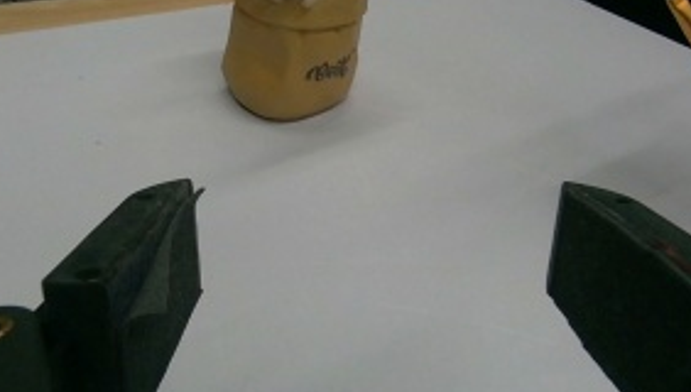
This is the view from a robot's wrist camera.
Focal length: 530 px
**Question:** How far away from the viewer does pixel (35, 162) sit (inches)?
**Answer:** 10.3 in.

**Question:** Checking: how far is pixel (358, 327) from pixel (35, 162) (inches)?
**Answer:** 7.2 in.

**Question:** I need to know which is nearer the camera, pixel (417, 109) or pixel (358, 327).
**Answer:** Pixel (358, 327).

**Question:** From the camera's point of view, is pixel (633, 366) or pixel (238, 194) farther away?
**Answer:** Pixel (238, 194).

**Question:** how far pixel (633, 366) from pixel (417, 109)
(Unit: inches)
**Answer:** 11.8 in.

